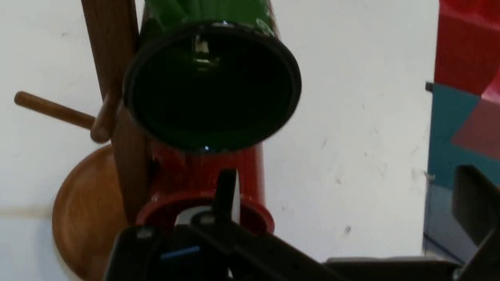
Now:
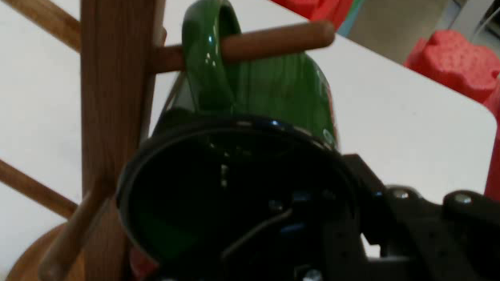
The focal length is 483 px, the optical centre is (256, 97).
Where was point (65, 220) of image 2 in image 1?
[86, 157]
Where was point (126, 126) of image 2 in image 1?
[122, 32]
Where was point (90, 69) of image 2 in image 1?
out of view
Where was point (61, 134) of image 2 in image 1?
[61, 90]
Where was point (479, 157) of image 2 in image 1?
[426, 30]
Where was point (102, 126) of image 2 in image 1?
[105, 37]
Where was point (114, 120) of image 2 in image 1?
[113, 29]
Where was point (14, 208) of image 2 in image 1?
[41, 157]
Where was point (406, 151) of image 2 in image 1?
[363, 40]
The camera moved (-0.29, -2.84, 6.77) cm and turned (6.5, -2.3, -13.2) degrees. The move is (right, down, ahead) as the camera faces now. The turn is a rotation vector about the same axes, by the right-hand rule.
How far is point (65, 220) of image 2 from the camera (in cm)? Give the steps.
In image 1: (86, 157)
Lens distortion: small
Without the rotation = (86, 157) rotated by (-6.5, 2.3, 13.2) degrees = (89, 173)
Disparity in y = 173 − 220 = -47 px
Pixels from centre = 173 − 97 = 76 px
Depth = (focal length × move down − pixels from centre × move ahead) / disparity = (483 × (-2.84) − 76 × 6.77) / (-47) = (-1371.72 − 514.52) / (-47) = -1886.24 / (-47) = 40.1 cm
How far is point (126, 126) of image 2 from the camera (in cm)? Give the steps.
In image 1: (122, 32)
Lens distortion: small
Without the rotation = (122, 32) rotated by (-6.5, 2.3, 13.2) degrees = (156, 61)
Disparity in y = 61 − 126 = -65 px
Pixels from centre = 61 − 97 = -36 px
Depth = (focal length × move down − pixels from centre × move ahead) / disparity = (483 × (-2.84) − (-36) × 6.77) / (-65) = (-1371.72 − (-243.72)) / (-65) = -1128 / (-65) = 17.4 cm
